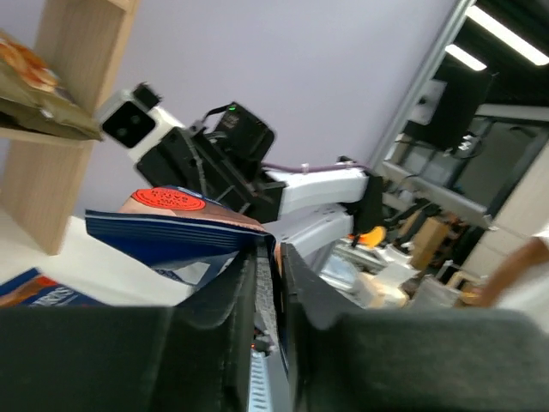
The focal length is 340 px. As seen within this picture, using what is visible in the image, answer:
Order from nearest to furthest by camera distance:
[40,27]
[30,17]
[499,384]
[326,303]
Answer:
[499,384] < [326,303] < [40,27] < [30,17]

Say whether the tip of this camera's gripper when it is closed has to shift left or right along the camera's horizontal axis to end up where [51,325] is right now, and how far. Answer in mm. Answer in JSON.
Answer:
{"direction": "left", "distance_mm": 21}

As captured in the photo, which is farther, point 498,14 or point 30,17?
point 498,14

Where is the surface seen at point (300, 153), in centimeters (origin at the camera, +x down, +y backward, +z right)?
(-13.6, -81.5, 6.0)

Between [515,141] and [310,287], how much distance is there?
177.43 inches

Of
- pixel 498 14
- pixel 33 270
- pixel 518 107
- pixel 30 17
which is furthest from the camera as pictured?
pixel 518 107

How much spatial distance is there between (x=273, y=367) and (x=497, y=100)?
14.827ft

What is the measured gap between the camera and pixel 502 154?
381.9 centimetres

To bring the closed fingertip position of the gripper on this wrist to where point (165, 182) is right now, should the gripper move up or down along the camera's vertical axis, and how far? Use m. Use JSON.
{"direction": "up", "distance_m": 0.044}

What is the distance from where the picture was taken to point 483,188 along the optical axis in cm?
410.0

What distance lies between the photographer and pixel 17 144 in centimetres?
59.6

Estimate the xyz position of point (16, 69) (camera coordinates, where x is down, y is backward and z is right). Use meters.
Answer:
(-0.177, -0.417, -0.327)

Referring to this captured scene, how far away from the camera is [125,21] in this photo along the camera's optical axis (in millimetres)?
476

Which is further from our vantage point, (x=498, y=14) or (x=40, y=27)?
(x=498, y=14)

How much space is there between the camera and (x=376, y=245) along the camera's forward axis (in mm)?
1483

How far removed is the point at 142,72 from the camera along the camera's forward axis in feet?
2.304

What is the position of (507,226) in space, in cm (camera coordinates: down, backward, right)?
(17.5, -340.6, 238.4)

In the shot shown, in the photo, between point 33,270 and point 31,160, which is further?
point 31,160

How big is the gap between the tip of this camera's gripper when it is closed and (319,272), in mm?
793

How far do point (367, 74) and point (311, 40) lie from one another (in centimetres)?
15.2

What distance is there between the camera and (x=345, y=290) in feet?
3.348

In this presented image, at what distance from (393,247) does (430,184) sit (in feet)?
1.671

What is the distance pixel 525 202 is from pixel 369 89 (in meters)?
3.348

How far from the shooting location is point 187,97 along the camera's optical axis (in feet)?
2.405

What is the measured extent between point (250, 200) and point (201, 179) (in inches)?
2.14

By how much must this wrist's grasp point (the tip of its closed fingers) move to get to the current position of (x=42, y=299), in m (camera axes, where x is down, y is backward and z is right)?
(0.101, -0.288, -0.306)

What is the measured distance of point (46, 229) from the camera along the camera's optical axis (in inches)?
22.44
